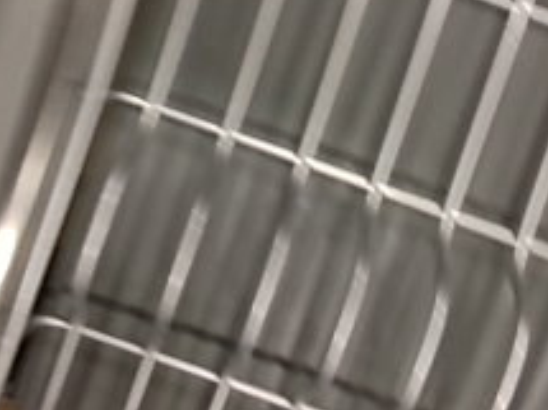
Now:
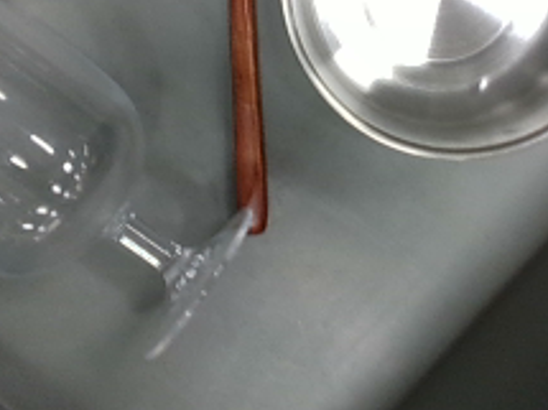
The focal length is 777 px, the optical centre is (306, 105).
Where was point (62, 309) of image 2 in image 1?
out of view
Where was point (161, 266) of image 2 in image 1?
out of view
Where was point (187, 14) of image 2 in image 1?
out of view
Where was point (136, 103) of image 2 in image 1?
out of view
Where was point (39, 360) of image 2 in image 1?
out of view
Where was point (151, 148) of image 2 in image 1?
out of view
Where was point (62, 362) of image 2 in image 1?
out of view
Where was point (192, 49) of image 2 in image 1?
out of view
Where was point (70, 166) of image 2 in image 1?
out of view
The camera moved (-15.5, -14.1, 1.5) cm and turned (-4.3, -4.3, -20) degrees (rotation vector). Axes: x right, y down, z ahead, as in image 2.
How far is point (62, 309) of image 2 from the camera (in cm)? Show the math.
Match in image 1: out of view, so can't triangulate
Estimated depth ≈ 34.4 cm
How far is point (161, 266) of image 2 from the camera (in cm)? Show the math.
Match in image 1: out of view, so can't triangulate
Estimated depth ≈ 33.8 cm
